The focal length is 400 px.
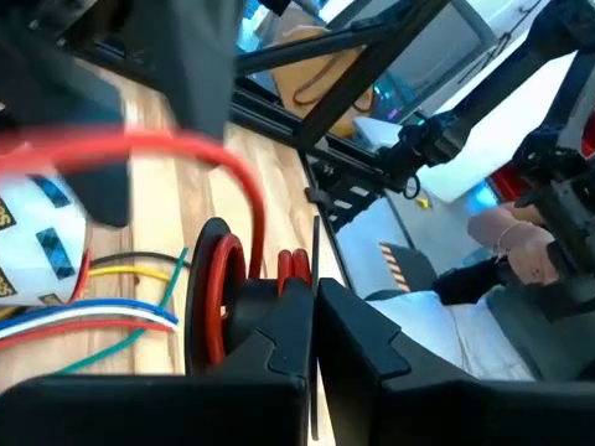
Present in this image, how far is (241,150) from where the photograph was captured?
55.6 cm

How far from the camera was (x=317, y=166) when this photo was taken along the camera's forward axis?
715 mm

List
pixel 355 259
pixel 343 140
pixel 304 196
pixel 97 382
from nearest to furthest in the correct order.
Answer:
pixel 97 382 < pixel 304 196 < pixel 343 140 < pixel 355 259

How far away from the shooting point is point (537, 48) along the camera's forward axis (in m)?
0.631

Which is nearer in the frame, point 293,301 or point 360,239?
point 293,301

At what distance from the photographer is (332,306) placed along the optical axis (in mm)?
83

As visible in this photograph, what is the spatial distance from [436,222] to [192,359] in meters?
3.179

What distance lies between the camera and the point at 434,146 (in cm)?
73.7

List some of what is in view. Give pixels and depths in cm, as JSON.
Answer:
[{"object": "small black reel", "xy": [197, 297], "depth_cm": 10.8}]

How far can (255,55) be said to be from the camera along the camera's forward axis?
523 mm

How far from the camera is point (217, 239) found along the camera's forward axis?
11.8 cm

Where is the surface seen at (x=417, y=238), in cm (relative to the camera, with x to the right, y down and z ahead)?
(77.3, 10.1, 268.0)

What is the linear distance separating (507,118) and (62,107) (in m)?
3.452

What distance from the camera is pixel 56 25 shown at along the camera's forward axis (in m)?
0.126

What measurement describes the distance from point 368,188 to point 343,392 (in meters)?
0.732

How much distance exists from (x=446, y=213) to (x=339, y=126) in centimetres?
258.4

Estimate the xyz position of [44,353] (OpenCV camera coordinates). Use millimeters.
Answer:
(-168, 87, 251)

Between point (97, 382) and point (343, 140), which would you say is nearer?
point (97, 382)
